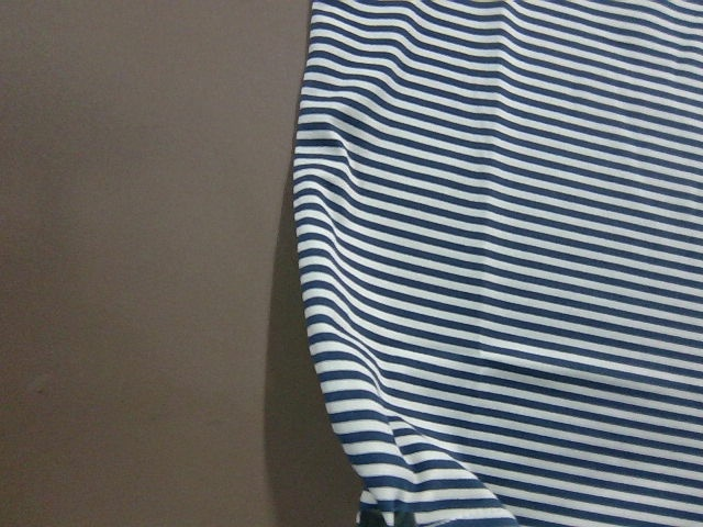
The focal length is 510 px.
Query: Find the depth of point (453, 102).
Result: 9.0 inches
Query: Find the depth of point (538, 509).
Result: 7.9 inches
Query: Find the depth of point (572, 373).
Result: 8.4 inches
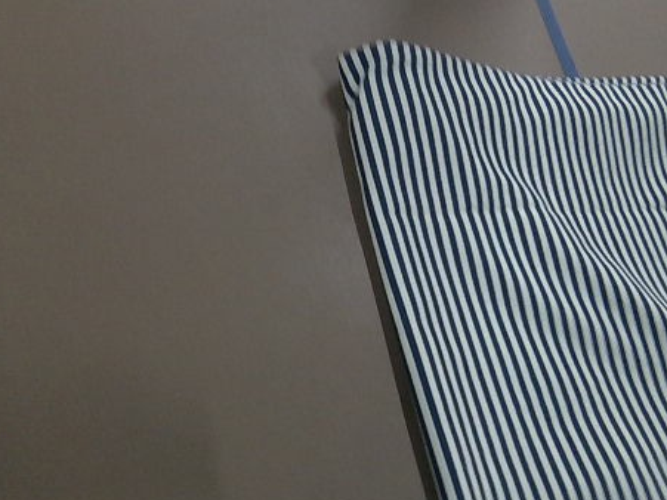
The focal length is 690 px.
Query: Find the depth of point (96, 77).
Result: 12.2 inches
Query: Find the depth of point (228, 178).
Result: 12.0 inches
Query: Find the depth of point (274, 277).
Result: 11.4 inches
